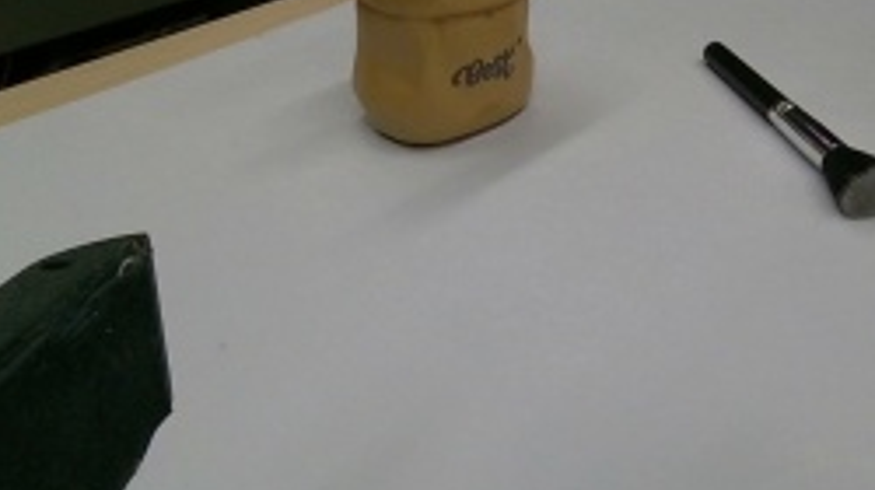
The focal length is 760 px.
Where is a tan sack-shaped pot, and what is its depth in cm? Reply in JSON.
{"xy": [442, 33], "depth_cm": 31.1}
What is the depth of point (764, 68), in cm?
39.6
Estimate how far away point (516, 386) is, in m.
0.23
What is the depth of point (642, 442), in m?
0.21
